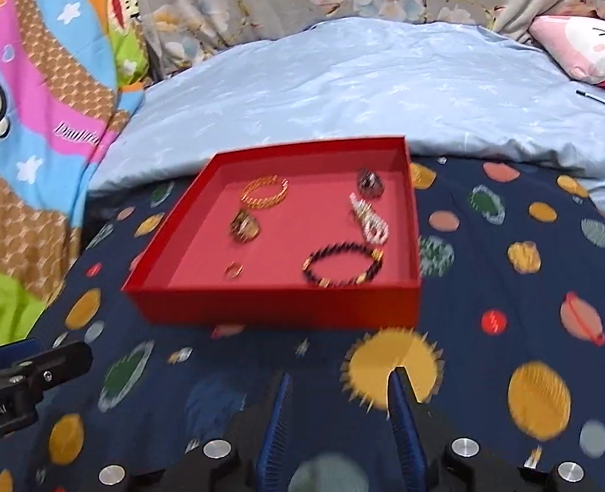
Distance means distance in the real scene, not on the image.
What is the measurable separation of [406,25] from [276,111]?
716 millimetres

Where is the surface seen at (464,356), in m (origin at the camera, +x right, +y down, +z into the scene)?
(0.115, 0.077, 0.227)

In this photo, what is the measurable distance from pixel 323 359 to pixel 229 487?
192mm

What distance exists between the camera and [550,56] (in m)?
0.765

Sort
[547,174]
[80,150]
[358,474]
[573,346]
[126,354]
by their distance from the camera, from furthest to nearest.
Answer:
[80,150] > [547,174] > [126,354] > [573,346] > [358,474]

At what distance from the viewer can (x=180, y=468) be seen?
0.218 ft

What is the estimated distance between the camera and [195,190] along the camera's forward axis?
0.404 metres

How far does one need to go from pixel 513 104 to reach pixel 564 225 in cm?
30.5

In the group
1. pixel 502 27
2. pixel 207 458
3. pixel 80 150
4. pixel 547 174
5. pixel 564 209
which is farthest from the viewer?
pixel 502 27

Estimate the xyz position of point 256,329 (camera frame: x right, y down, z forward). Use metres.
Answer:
(-0.038, 0.067, 0.283)

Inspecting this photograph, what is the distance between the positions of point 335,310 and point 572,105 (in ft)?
2.134

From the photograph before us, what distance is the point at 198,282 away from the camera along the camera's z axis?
0.341m

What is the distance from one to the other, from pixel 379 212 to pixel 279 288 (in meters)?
0.171

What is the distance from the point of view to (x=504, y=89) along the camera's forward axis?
0.569 m

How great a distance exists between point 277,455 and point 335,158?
0.389 meters

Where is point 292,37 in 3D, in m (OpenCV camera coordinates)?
(-0.049, -0.695, 1.046)

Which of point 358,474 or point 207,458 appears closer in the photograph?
point 207,458

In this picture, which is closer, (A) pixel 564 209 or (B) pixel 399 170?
(A) pixel 564 209

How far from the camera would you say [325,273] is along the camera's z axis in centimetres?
31.5

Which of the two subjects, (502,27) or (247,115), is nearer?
(247,115)

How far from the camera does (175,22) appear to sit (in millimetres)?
1032

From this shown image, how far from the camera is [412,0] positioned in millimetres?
912

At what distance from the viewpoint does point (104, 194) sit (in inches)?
21.36
